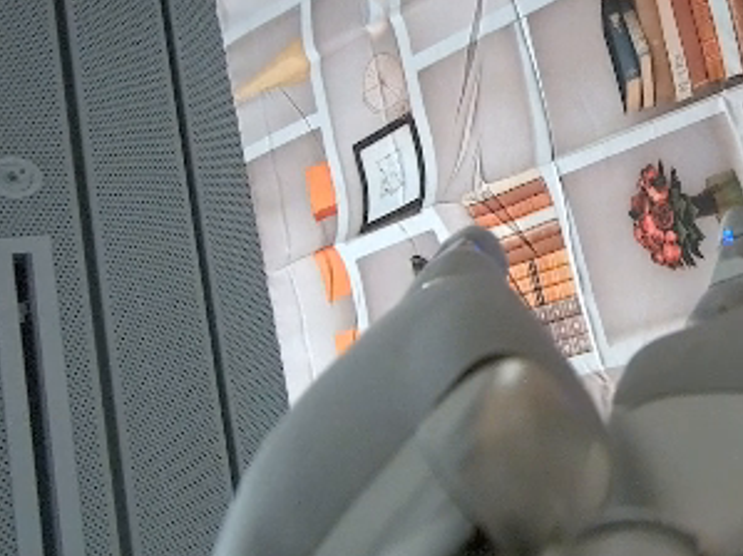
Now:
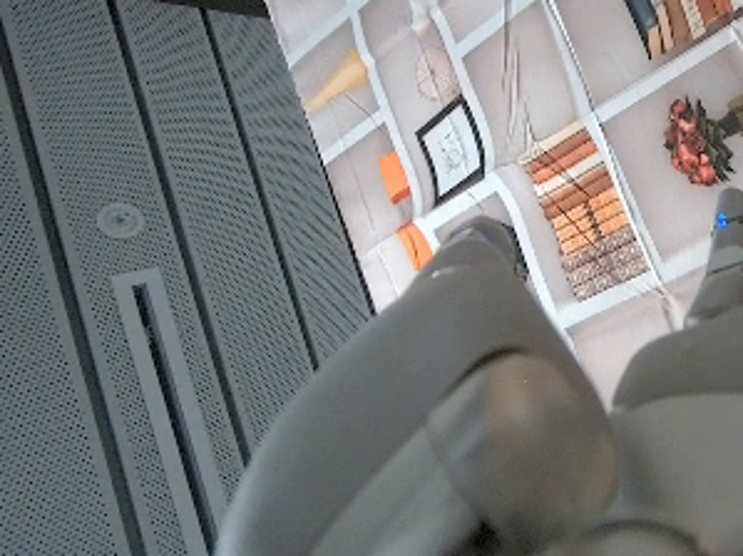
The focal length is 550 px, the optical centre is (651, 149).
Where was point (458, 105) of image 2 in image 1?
[404, 124]
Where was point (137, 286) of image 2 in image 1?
[20, 255]
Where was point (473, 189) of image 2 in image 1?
[406, 222]
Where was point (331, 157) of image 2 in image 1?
[254, 155]
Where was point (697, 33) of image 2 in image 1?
[682, 95]
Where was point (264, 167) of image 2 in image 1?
[197, 140]
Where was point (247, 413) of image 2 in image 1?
[125, 414]
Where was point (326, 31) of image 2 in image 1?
[272, 13]
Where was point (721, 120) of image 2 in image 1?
[696, 197]
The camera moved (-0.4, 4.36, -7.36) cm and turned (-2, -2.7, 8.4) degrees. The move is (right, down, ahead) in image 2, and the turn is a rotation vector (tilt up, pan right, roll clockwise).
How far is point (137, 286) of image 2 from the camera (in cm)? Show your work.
Match in image 1: (20, 255)
Lens distortion: small, but non-square pixels can throw off triangulation
Depth: about 113.2 cm
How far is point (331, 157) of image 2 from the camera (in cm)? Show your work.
Match in image 1: (254, 155)
Lens distortion: small
Corrected for the turn = (254, 155) rotated by (2, 2.7, -8.4) degrees = (296, 190)
Parallax in x = 296 - 331 = -35 px
Pixels from centre = 296 - 651 = -355 px
Depth = (focal length * move right - pixels from centre * move ahead) / parallax = (550 * (-0.4) - (-355) * (-7.36)) / (-35) = (-220 - 2612.8) / (-35) = -2832.8 / (-35) = 80.9 cm
